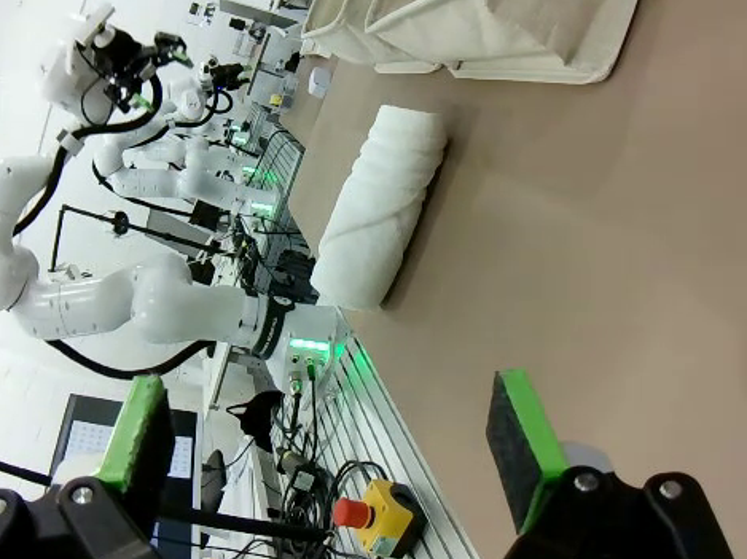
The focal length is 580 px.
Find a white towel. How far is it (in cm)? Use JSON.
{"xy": [378, 207], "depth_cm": 56.3}
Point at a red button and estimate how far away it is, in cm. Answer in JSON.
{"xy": [352, 513], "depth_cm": 64.8}
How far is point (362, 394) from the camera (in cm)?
93.5
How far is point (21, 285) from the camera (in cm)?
92.7
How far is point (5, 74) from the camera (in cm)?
419.5
